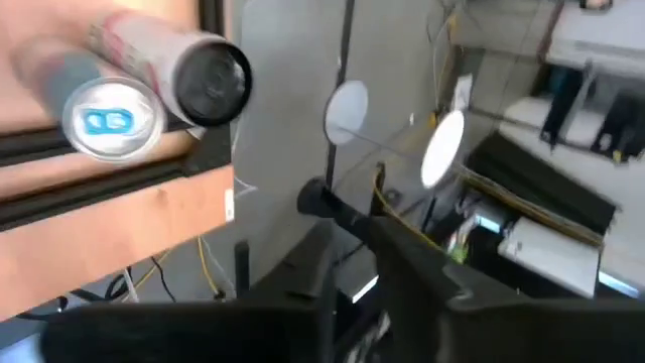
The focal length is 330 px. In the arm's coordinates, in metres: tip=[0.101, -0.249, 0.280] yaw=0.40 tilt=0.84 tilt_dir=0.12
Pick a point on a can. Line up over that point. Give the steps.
Can: at (108, 111)
Where the gripper would land: (149, 115)
Gap right in the picture ~ -0.021 m
Gap up in the picture ~ 0.008 m
Picture right, in the arm's axes = (cos(yaw), sin(yaw)) = (cos(0.40), sin(0.40)) = (0.921, 0.389)
Picture up, in the arm's axes = (-sin(yaw), cos(yaw)) = (-0.389, 0.921)
Move = gap right * picture right + gap up * picture up = -0.021 * (0.921, 0.389) + 0.008 * (-0.389, 0.921) = (-0.022, -0.001) m
New position = tip + move = (0.101, -0.249) + (-0.022, -0.001) = (0.079, -0.250) m
Length of the move = sqrt((-0.022)**2 + (-0.001)**2) = 0.022 m
Already lined up (within 0.02 m)? 0.022 >= 0.02, so no
